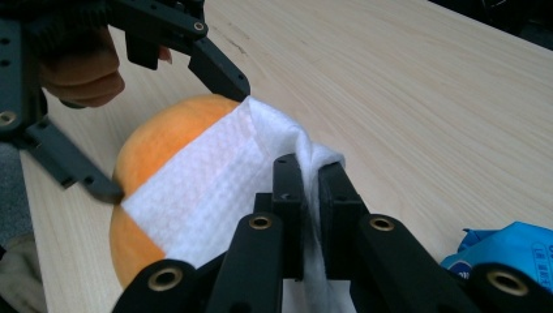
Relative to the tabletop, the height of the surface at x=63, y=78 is 0.11 m.
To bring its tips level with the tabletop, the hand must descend 0.11 m.
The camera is 0.20 m above the tabletop.
